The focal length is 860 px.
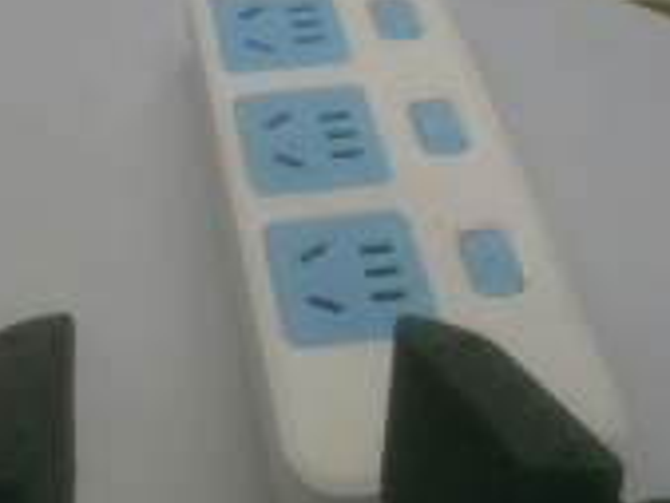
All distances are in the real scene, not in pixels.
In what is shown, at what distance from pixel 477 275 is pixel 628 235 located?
72 millimetres

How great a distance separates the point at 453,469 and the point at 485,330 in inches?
4.31

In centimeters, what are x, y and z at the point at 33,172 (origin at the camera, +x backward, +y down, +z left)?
(-24.2, -2.4, 8.7)

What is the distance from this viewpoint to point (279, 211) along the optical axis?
206 millimetres

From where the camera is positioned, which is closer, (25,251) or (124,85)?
(25,251)

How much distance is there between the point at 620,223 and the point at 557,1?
9.2 cm

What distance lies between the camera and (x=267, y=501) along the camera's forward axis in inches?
7.65

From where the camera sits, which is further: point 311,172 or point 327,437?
point 311,172

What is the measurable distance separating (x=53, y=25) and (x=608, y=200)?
0.18m

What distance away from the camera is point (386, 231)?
20.6 centimetres

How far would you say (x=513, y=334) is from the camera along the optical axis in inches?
7.65

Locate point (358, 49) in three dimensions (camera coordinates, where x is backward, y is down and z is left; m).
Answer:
(-0.243, -0.054, -0.005)

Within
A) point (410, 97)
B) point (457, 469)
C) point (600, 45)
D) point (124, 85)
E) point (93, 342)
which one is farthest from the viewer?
point (600, 45)

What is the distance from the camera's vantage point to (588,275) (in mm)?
246

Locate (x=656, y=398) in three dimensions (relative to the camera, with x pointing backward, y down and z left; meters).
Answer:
(-0.226, 0.036, -0.076)

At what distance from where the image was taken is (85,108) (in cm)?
25.9

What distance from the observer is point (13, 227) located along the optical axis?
0.23 m

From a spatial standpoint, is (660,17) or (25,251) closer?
(25,251)

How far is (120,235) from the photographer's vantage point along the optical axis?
23.3 cm

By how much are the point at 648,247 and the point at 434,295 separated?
84 mm

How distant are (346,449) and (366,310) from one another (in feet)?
0.11

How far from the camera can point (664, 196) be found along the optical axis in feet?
0.87

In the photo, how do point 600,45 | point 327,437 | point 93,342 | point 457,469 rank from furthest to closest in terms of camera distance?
point 600,45, point 93,342, point 327,437, point 457,469
